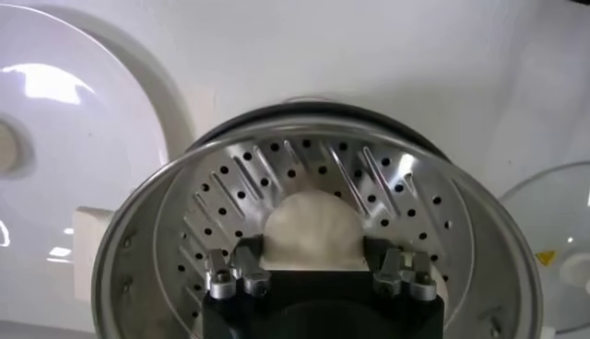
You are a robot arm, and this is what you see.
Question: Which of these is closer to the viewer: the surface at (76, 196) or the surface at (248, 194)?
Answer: the surface at (248, 194)

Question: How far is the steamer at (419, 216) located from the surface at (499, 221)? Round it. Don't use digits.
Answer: eight centimetres

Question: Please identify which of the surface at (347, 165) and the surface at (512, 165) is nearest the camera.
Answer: the surface at (347, 165)

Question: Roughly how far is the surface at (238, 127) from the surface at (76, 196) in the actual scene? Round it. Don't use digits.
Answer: thirty-four centimetres

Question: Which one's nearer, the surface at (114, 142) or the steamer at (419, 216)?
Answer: the steamer at (419, 216)

